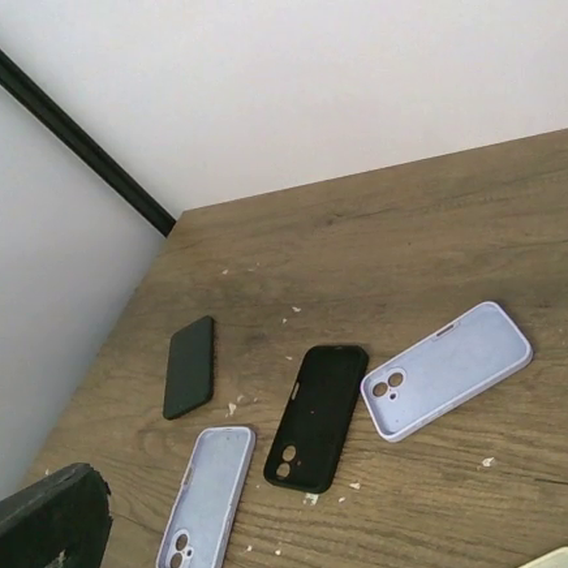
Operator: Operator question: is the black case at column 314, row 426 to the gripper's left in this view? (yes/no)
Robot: Yes
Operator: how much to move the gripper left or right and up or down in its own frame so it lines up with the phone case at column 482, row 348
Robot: The in-plane displacement from the gripper axis to the phone case at column 482, row 348 amounts to 12.5 cm right and 15.0 cm down.
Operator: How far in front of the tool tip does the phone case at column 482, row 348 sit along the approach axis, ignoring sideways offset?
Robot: The gripper's remaining advance to be level with the phone case at column 482, row 348 is 32.8 cm.
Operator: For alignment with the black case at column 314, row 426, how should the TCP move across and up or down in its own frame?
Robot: To line the gripper up with the black case at column 314, row 426 in its own frame, it should move 2.7 cm left and 24.2 cm down.
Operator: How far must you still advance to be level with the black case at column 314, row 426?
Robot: Ignoring sideways offset, the black case at column 314, row 426 is ahead of the fingertips along the tool axis by 33.4 cm.
